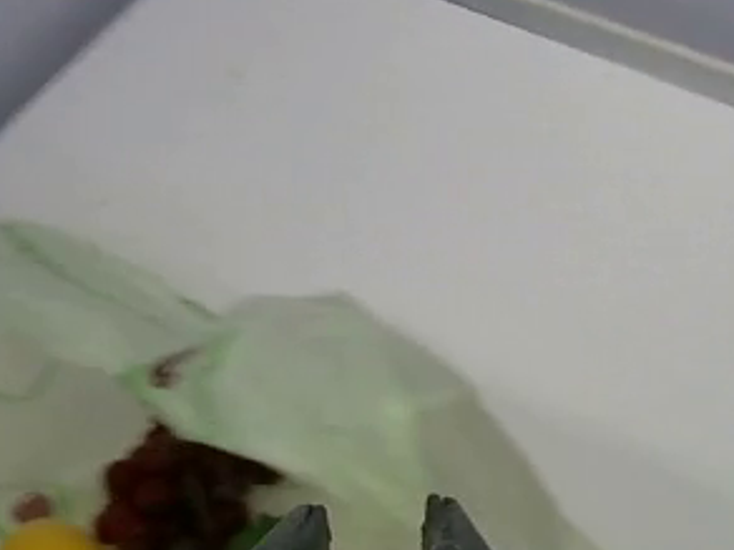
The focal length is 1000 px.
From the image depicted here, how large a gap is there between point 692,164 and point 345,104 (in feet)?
0.776

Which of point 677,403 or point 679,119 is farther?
point 679,119

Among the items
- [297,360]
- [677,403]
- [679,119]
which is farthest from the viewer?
[679,119]

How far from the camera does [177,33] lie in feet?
2.545

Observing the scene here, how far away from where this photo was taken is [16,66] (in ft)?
2.700

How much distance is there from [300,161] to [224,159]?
5.4 centimetres

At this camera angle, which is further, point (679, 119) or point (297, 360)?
point (679, 119)

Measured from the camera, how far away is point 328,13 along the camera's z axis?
757 millimetres

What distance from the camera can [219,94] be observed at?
0.731m

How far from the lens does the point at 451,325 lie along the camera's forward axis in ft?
1.915

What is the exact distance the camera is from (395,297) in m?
0.603

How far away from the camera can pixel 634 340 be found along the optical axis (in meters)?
0.555

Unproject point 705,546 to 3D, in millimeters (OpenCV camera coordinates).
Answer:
(170, 136, 480)

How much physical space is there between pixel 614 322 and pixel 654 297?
2.9 centimetres

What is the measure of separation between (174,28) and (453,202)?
28.1cm

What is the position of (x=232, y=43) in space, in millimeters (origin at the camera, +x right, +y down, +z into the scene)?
(-98, -167, 758)

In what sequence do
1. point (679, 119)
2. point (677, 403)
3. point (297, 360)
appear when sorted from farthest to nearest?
1. point (679, 119)
2. point (677, 403)
3. point (297, 360)

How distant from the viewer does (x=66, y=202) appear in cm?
69.9

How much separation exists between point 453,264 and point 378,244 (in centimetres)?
5.1

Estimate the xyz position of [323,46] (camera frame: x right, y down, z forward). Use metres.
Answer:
(-0.031, -0.162, 0.739)

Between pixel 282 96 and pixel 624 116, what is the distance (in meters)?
0.236

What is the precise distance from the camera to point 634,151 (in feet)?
2.075
